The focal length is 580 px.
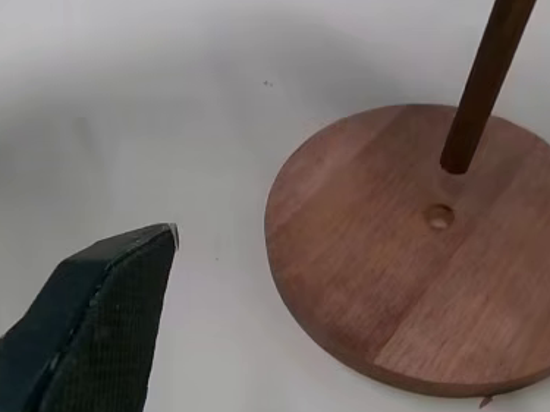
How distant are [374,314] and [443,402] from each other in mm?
36

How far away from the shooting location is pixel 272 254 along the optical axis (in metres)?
0.219

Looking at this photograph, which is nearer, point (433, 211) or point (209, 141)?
point (433, 211)

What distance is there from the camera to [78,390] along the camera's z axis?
0.216 feet

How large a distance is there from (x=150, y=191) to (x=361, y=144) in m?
0.094

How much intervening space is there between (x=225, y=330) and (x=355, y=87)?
148 mm

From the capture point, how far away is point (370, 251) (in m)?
0.216

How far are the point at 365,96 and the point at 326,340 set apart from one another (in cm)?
14.0

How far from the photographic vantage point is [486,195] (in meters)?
0.231

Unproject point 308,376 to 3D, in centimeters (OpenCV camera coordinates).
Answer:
(1.2, 5.8, 19.8)

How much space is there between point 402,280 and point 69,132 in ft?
0.569

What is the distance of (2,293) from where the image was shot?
8.92 inches

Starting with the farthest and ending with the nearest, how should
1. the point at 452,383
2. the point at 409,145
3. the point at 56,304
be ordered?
the point at 409,145 → the point at 452,383 → the point at 56,304

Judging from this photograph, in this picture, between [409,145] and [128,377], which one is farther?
[409,145]

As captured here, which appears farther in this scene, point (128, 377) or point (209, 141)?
point (209, 141)

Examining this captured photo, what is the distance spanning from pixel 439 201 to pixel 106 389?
181 millimetres

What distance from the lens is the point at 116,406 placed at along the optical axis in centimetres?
7.6

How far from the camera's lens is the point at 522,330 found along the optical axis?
0.192 meters

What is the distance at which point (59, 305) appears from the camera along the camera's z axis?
70 mm

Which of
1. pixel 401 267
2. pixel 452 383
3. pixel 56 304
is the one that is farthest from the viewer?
pixel 401 267

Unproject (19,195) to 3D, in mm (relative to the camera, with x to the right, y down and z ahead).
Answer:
(-110, -5, 257)

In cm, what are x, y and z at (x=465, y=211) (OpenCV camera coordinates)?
(7.6, 0.2, 22.6)

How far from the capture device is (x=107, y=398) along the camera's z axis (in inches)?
2.90
